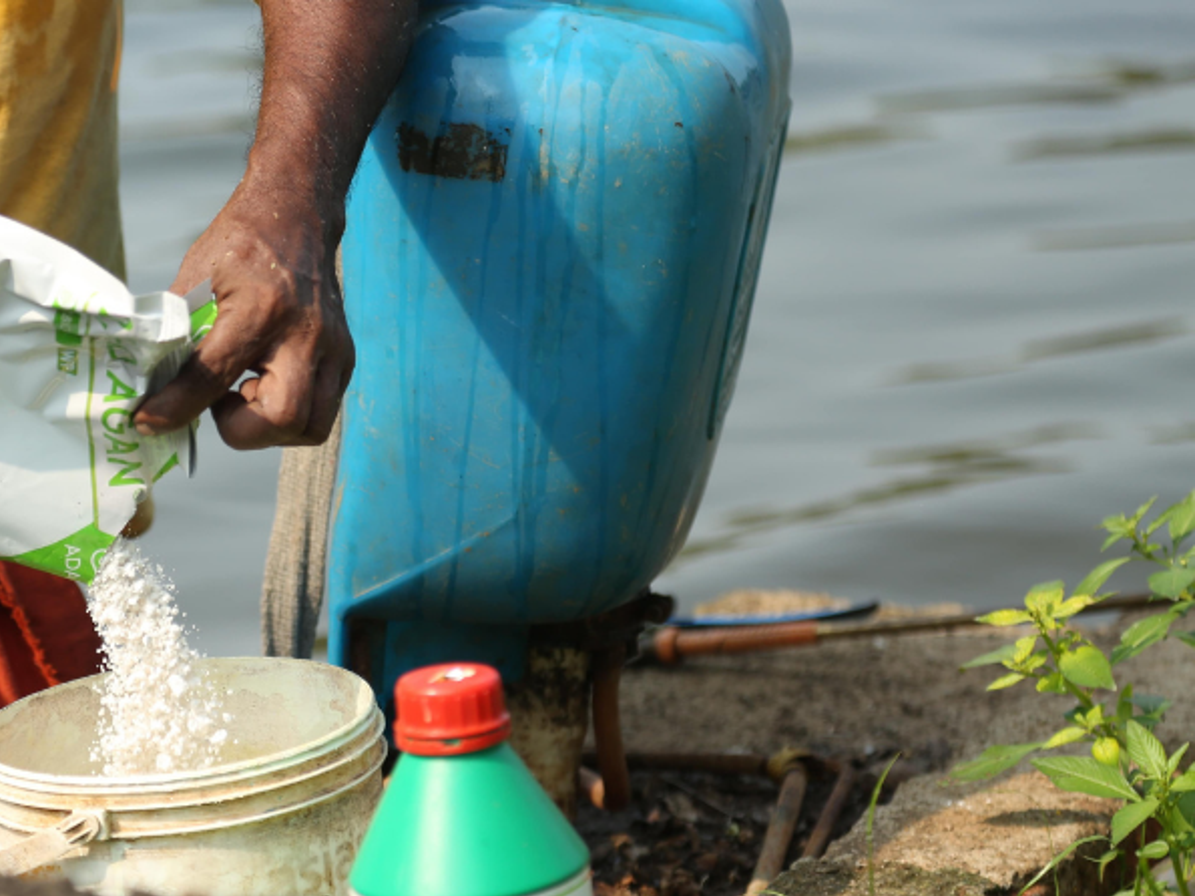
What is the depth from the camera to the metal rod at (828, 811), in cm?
255.9
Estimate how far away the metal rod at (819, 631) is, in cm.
283.0
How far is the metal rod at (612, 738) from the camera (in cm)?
261.5
